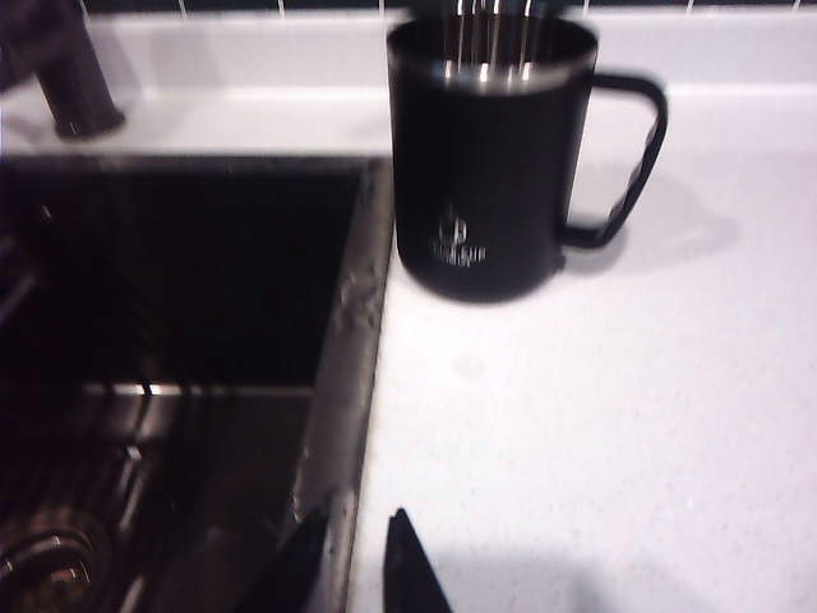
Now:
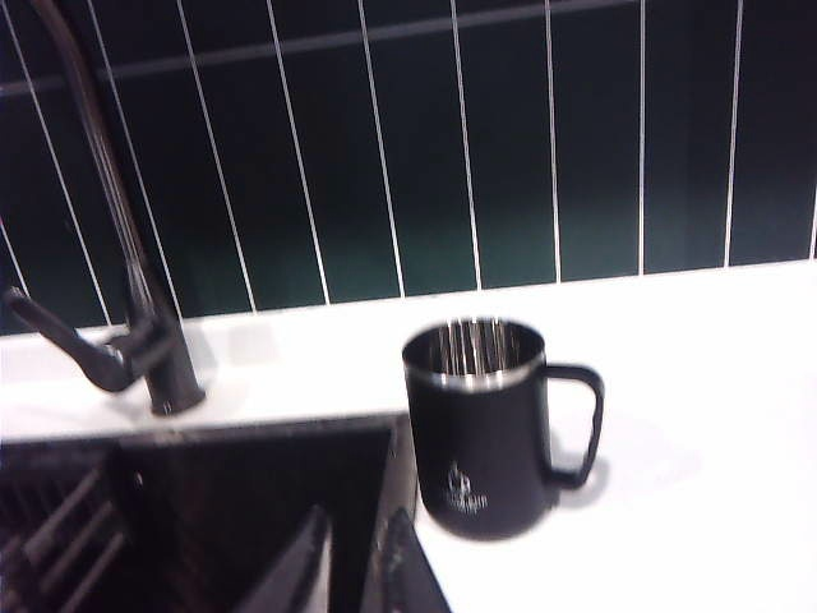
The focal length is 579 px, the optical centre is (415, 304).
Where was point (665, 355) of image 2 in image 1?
[702, 112]
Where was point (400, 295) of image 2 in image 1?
[378, 8]
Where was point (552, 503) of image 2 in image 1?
[557, 266]
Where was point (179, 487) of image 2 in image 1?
[96, 226]
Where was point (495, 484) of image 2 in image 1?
[499, 233]
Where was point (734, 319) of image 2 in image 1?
[788, 77]
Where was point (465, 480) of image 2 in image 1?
[461, 227]
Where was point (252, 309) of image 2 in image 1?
[180, 9]
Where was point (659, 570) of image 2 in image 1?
[685, 346]
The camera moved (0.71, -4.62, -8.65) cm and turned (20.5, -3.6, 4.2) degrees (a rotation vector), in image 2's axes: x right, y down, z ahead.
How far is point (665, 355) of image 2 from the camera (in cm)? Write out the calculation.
Match in image 1: (702, 112)
Lens distortion: small
Corrected for the turn = (702, 112) rotated by (-20.5, 3.6, -4.2) degrees = (724, 302)
Shift in x = 724 − 665 = 59 px
Pixels from centre = 724 − 415 = 309 px
Depth = (focal length × move right − pixels from centre × move ahead) / shift = (579 × 0.71 − 309 × (-8.65)) / 59 = (411.09 − (-2672.85)) / 59 = 3083.94 / 59 = 52.3 cm
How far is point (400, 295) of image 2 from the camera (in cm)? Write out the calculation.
Match in image 1: (378, 8)
Lens distortion: small
Corrected for the turn = (378, 8) rotated by (-20.5, 3.6, -4.2) degrees = (405, 239)
Shift in y = 239 − 295 = -56 px
Pixels from centre = 239 − 304 = -65 px
Depth = (focal length × move down − pixels from centre × move ahead) / shift = (579 × (-4.62) − (-65) × (-8.65)) / (-56) = (-2674.98 − 562.25) / (-56) = -3237.23 / (-56) = 57.8 cm
